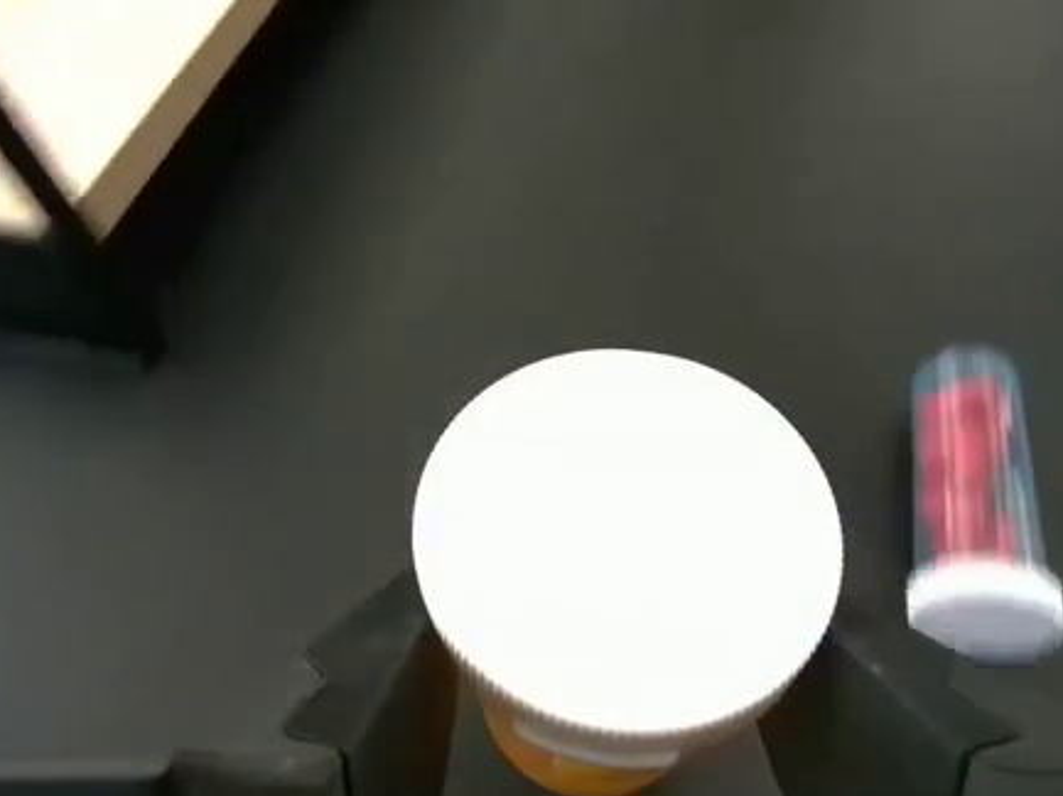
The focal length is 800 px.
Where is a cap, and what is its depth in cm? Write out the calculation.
Location: (629, 517)
Edges: (414, 522), (839, 567)
Apparent size = sqrt((839 - 414)**2 + (567 - 522)**2) = 427 px
Actual size ~ 4.4 cm
Distance = focal length * actual size / apparent size = 800 * 4.4 / 427 = 8.2 cm
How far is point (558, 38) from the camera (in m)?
0.281
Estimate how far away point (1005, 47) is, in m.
0.266
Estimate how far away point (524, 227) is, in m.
0.231
